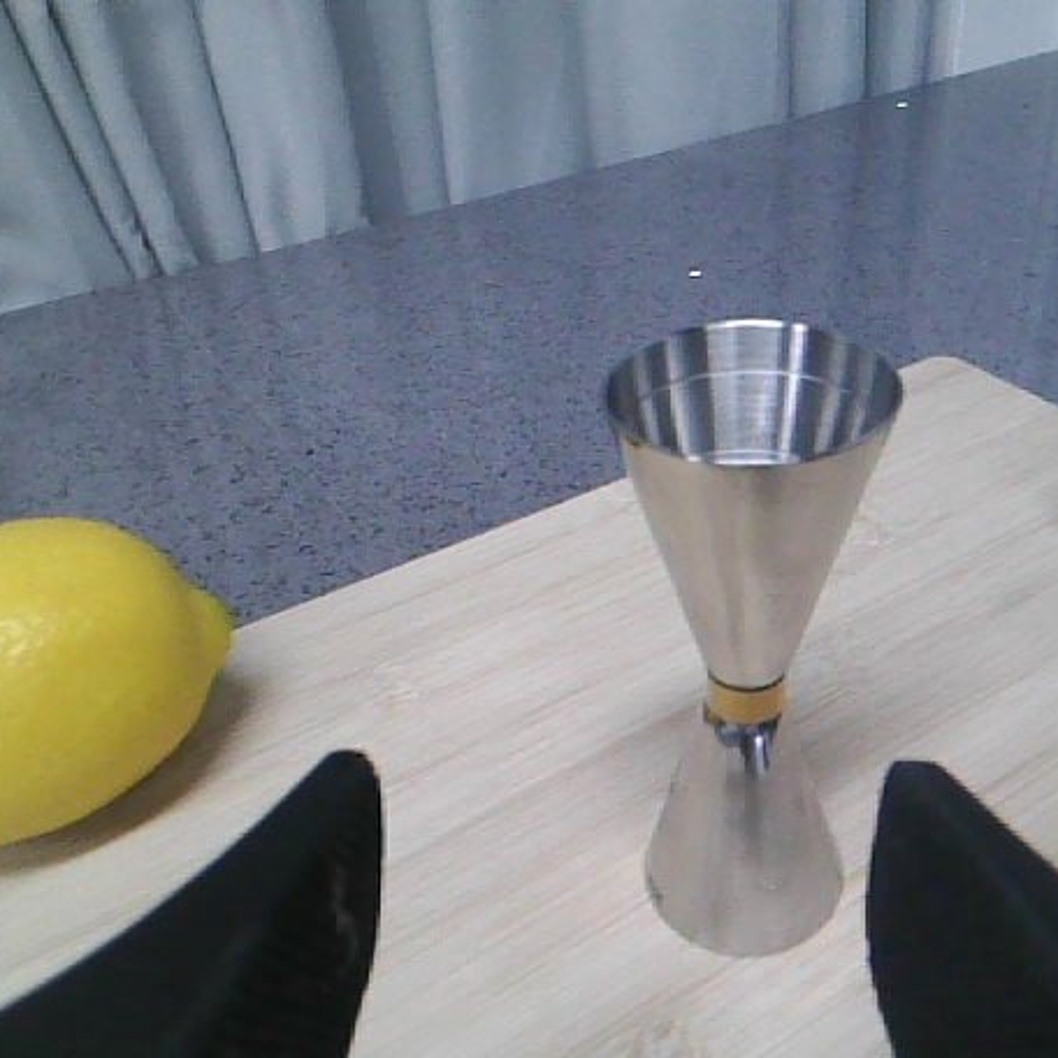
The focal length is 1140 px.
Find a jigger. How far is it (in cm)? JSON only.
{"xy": [750, 423], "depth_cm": 19.6}
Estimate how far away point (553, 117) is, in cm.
66.7
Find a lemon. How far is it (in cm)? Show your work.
Pixel: (59, 655)
Opposite edges: (61, 518), (61, 824)
Apparent size = 824 − 518 = 306 px
True size ≈ 6.5 cm
Distance from the camera = focal length × true size / apparent size = 1140 × 6.5 / 306 = 24.2 cm
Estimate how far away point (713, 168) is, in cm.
67.5
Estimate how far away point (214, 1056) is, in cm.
7.1
